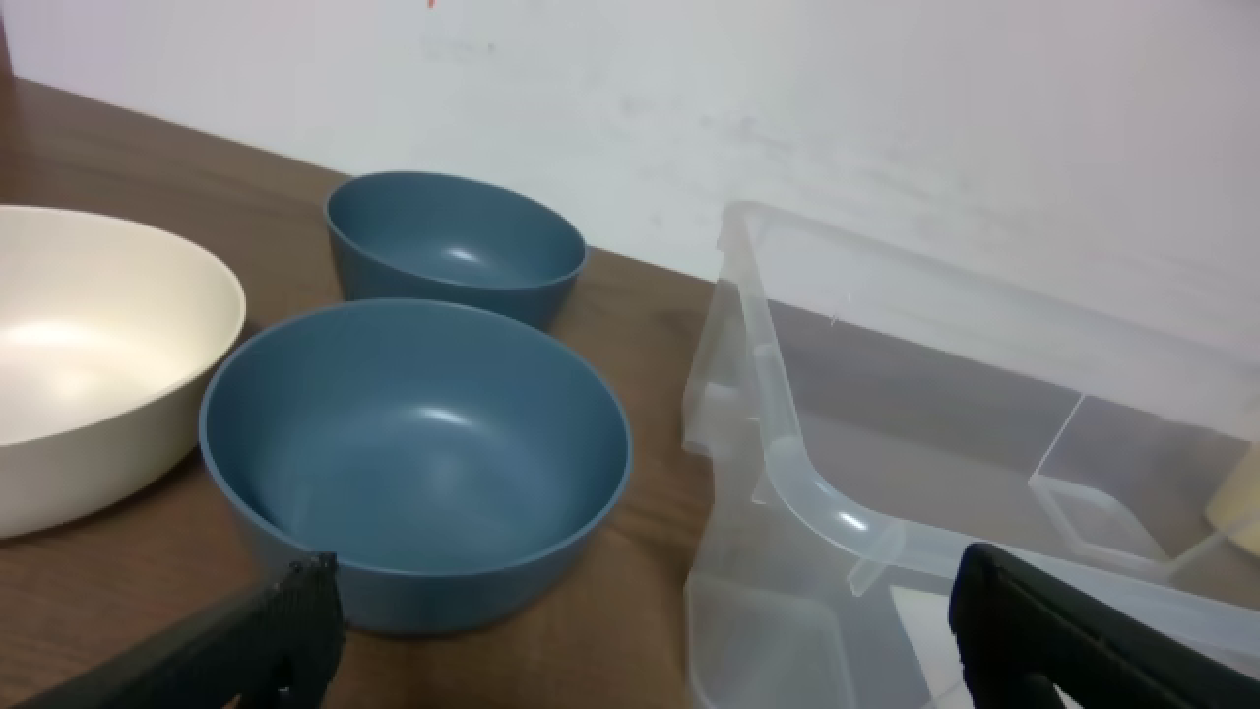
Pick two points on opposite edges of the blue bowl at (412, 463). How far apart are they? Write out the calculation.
Physical span: about 16.3 cm
Edges: (230, 357), (580, 553)
Apparent span = sqrt((580 - 230)^2 + (553 - 357)^2) = 401 px
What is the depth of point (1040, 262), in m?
0.584
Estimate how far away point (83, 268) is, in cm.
31.5
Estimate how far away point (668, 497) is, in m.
0.356
